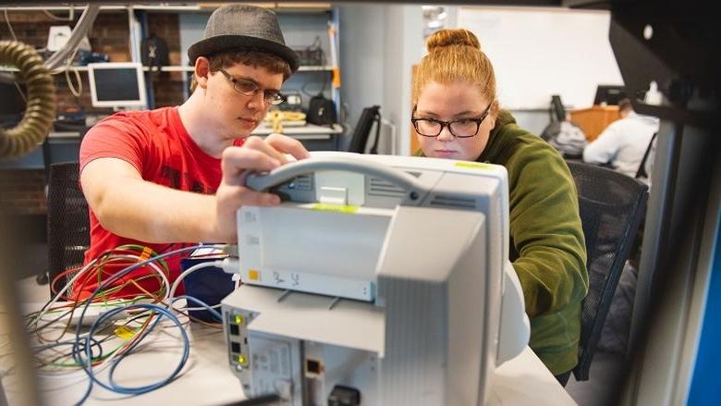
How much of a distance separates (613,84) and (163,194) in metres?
4.95

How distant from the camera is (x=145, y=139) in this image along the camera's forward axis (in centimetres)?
125

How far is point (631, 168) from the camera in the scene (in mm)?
3297

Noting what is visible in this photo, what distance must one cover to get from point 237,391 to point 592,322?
2.95ft

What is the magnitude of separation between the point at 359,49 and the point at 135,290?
3845mm

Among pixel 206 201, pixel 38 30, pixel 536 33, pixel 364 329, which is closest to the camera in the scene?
pixel 364 329

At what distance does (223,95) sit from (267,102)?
0.38 ft

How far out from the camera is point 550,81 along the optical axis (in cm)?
490

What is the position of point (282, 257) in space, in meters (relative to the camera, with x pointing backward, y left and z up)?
(-0.66, 0.10, -0.07)

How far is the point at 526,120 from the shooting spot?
495cm

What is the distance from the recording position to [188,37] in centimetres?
420

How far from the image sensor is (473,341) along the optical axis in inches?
22.8

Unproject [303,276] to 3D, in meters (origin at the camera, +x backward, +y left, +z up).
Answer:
(-0.65, 0.07, -0.10)

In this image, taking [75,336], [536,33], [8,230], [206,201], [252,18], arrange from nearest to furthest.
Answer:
1. [8,230]
2. [206,201]
3. [75,336]
4. [252,18]
5. [536,33]

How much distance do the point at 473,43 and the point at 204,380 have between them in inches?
34.3

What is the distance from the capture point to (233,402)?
0.70m

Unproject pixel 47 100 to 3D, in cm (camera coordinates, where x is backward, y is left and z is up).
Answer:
(-51, 32, 11)

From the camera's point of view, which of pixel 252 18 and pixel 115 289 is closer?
pixel 115 289

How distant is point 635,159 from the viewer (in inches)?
129

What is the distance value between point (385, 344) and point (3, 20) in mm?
1031

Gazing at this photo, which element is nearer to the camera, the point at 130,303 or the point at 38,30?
the point at 130,303

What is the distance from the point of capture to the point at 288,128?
390 centimetres

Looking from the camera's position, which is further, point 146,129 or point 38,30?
point 38,30
